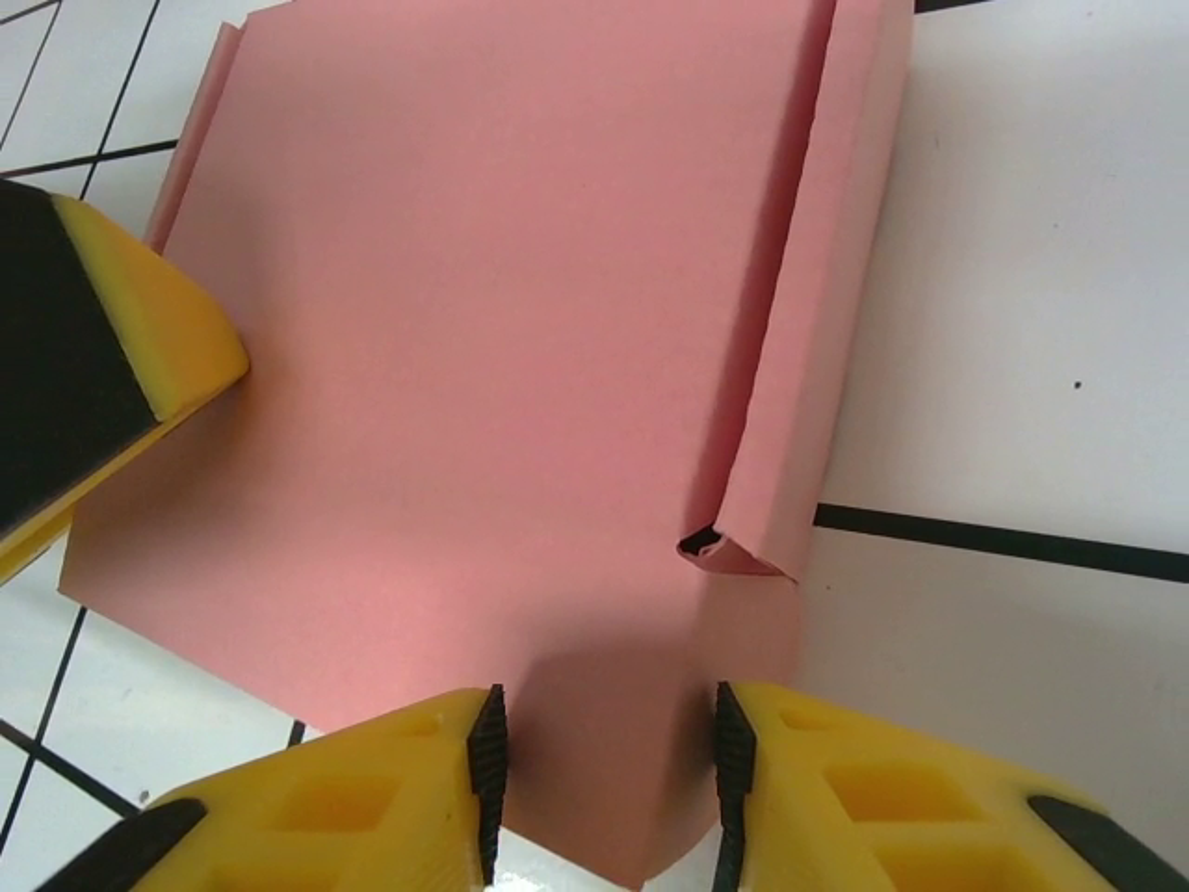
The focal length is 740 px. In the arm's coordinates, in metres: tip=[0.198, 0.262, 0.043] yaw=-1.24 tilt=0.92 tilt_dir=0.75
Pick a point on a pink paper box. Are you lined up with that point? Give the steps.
Pink paper box: pixel (530, 251)
Going straight down, the gripper lands at: (610, 724)
Offset right in the picture ≈ -0.007 m
Offset up in the picture ≈ 0.068 m
Picture right, in the arm's axes = (cos(yaw), sin(yaw)) = (cos(-1.24), sin(-1.24)) = (0.325, -0.946)
Picture up, in the arm's axes = (-sin(yaw), cos(yaw)) = (0.946, 0.325)
Move = offset right × picture right + offset up × picture up = -0.007 × (0.325, -0.946) + 0.068 × (0.946, 0.325) = (0.062, 0.029) m
Target = tip + move = (0.198, 0.262) + (0.062, 0.029) = (0.260, 0.291) m
Distance to move = √(0.062² + 0.029²) = 0.068 m
Lined up (within 0.02 m)? 0.068 ≥ 0.02, so no
